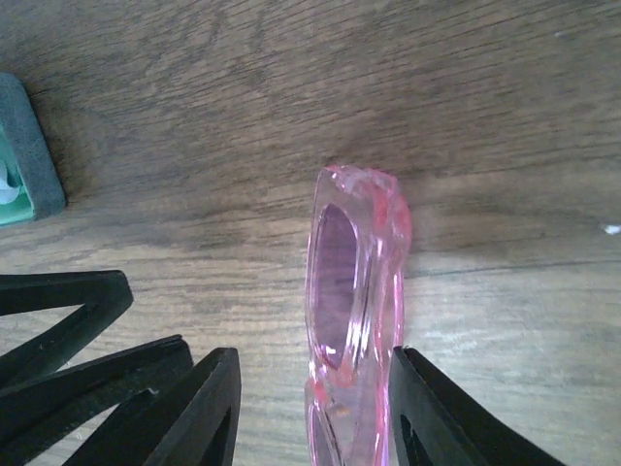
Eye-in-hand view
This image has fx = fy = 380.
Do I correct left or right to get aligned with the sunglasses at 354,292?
Right
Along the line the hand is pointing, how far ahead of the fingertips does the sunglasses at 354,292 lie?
3.8 cm
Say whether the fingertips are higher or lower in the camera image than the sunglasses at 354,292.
Lower
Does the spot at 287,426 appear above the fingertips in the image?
No
